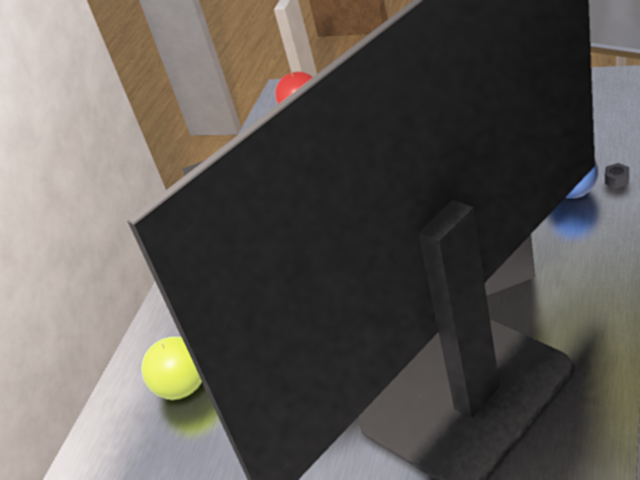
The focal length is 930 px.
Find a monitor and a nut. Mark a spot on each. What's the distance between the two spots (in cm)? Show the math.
Monitor: pixel (383, 241), depth ≈ 85.9 cm
Nut: pixel (617, 175), depth ≈ 129.3 cm
Difference across the image ≈ 36.5 cm
Depth difference = 129.3 − 85.9 = 43.4 cm
Total distance = √(difference across the image² + depth difference²) = √(36.5² + 43.4²) = 56.7 cm
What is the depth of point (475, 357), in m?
1.01
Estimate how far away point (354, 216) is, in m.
0.81
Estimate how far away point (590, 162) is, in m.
1.12
